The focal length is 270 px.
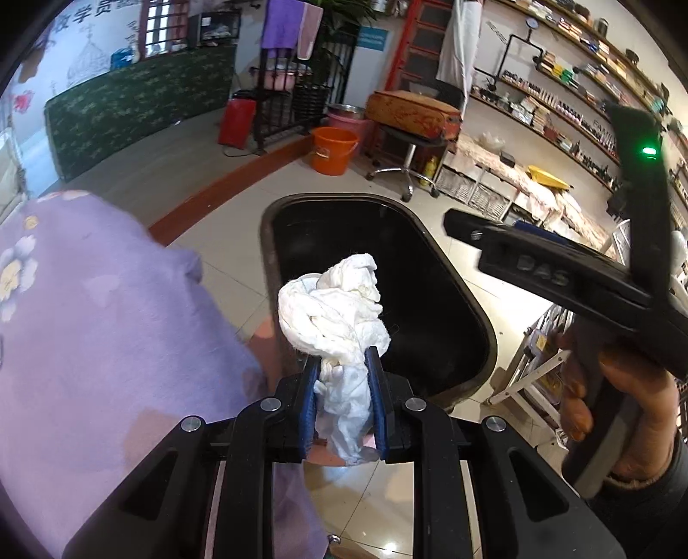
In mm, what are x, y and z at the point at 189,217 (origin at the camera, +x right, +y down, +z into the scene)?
(-742, -341, 1061)

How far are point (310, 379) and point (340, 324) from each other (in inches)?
1.10

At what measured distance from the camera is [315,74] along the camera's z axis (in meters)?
1.486

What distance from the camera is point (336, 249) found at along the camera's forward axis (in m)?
0.401

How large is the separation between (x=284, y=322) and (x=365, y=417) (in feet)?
0.171

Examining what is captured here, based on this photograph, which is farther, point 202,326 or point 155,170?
point 155,170

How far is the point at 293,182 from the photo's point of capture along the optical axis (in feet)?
4.786

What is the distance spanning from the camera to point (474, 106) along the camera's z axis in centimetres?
139.6

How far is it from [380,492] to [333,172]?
1.669 meters

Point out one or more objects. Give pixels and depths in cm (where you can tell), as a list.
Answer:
- black trash bin (482, 318): 25.2 cm
- purple flowered cloth (86, 336)
- orange bucket (333, 151): 145.4 cm
- brown case (409, 116): 119.2 cm
- crumpled white tissue wad (336, 310): 11.7 cm

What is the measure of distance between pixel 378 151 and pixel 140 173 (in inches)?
66.09

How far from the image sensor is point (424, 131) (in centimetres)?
119.7

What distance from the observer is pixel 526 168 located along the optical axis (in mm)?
1495

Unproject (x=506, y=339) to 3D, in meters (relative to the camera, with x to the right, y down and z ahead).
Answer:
(0.718, 0.225, 1.013)

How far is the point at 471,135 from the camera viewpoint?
5.166ft

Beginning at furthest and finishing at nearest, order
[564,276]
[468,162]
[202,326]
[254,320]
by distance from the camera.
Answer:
[468,162], [254,320], [202,326], [564,276]

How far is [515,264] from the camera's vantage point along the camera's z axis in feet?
0.300

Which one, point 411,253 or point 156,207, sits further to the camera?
point 156,207
